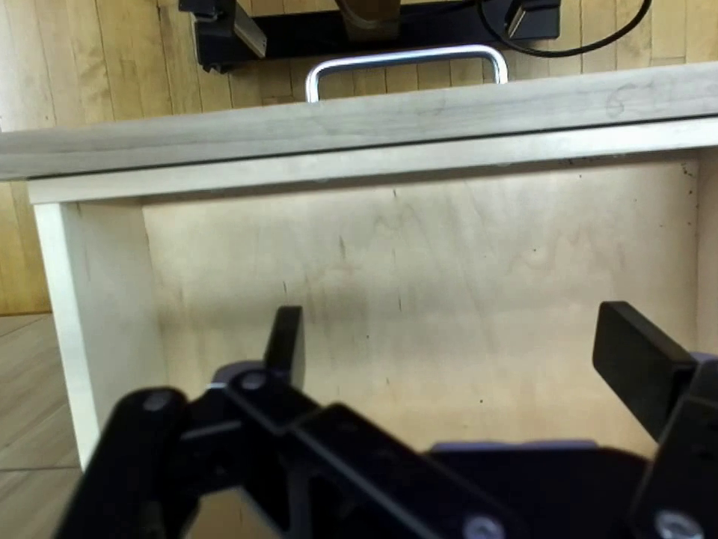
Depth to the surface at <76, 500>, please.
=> Around 8.4 centimetres.
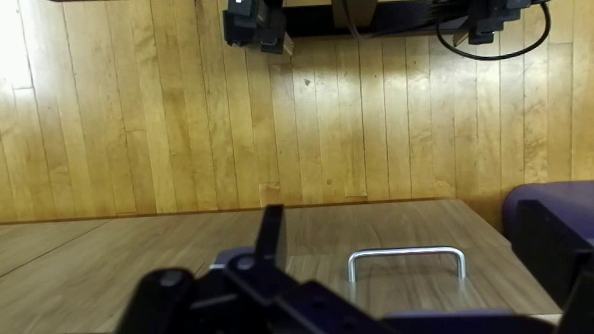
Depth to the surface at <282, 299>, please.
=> Around 9.3 centimetres.
